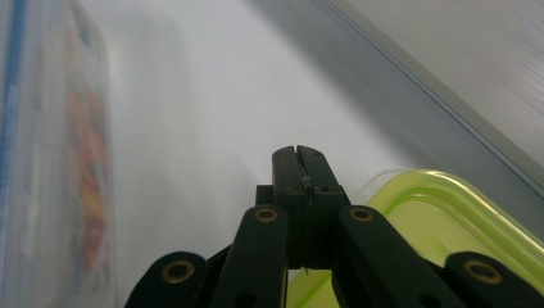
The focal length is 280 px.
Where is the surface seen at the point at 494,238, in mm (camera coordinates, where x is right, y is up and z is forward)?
(93, -35, 115)

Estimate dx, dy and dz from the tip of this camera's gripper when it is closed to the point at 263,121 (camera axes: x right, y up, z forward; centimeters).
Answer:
(-1.3, 2.6, 5.2)

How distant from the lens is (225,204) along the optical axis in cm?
14.6

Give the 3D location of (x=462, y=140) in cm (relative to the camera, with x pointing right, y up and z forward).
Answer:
(10.9, 0.7, 15.8)

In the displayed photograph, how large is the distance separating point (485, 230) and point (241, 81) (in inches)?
5.71

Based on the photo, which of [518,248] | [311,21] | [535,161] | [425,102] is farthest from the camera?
[311,21]

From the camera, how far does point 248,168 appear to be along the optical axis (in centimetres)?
15.3

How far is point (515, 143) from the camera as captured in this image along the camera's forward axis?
14.1 centimetres

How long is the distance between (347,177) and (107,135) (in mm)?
138

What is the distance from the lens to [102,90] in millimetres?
171

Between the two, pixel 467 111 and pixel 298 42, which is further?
pixel 298 42

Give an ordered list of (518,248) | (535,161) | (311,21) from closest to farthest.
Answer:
(518,248)
(535,161)
(311,21)

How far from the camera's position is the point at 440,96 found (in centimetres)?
15.9

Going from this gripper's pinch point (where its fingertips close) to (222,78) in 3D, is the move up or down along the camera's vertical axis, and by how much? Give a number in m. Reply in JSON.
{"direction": "up", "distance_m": 0.053}

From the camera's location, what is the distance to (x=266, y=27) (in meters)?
0.19

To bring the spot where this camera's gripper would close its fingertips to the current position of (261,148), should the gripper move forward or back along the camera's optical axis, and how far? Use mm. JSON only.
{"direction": "forward", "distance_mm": 45}

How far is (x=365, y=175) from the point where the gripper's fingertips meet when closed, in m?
0.06

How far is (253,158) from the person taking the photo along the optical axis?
15.5cm

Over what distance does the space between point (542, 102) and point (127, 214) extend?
0.23m

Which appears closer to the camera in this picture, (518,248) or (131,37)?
(518,248)

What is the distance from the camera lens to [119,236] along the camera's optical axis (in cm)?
14.0

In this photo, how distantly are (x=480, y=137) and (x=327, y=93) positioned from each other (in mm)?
88

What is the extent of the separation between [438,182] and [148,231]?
5.60 inches

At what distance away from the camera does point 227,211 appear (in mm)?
145

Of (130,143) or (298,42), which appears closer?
(130,143)

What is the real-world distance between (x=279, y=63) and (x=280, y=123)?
0.143ft

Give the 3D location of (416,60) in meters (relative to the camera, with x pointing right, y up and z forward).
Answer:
(0.084, 0.054, 0.161)
